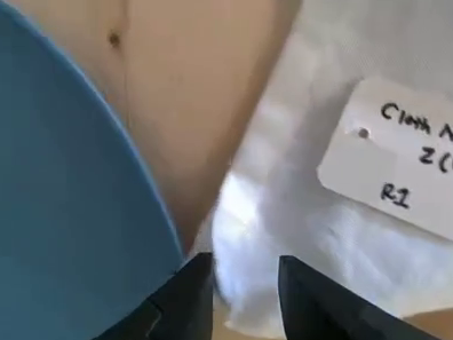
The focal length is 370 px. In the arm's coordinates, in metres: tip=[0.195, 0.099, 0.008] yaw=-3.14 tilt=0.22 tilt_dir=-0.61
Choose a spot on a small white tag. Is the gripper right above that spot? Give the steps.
Small white tag: at (430, 160)
Going straight down, the gripper lands at: (252, 256)
Error right in the picture ≈ 0.054 m
Error up in the picture ≈ 0.031 m
Picture right, in the arm's axes = (cos(yaw), sin(yaw)) = (cos(-3.14), sin(-3.14)) = (-1.000, -0.002)
Picture up, in the arm's axes = (-sin(yaw), cos(yaw)) = (0.002, -1.000)
Move = error right × picture right + error up × picture up = 0.054 × (-1.000, -0.002) + 0.031 × (0.002, -1.000) = (-0.054, -0.031) m
New position = tip + move = (0.195, 0.099) + (-0.054, -0.031) = (0.141, 0.068) m
Length of the move = √((-0.054)² + (-0.031)²) = 0.062 m
Lined up (within 0.02 m)? 0.062 ≥ 0.02, so no
